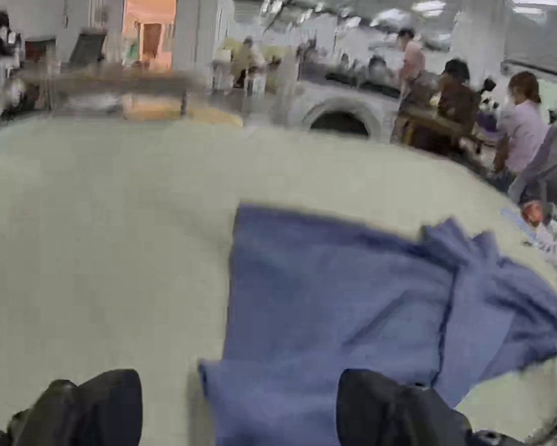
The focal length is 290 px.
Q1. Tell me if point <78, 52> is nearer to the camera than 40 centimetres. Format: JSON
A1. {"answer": false}

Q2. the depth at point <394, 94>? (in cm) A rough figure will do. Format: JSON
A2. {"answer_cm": 139}

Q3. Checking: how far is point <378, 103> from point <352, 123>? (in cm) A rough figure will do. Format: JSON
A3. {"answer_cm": 18}

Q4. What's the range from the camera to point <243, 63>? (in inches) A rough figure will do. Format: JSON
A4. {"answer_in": 233}

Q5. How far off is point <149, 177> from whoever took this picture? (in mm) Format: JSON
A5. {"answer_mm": 475}

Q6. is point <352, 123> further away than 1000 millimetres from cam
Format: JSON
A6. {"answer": true}

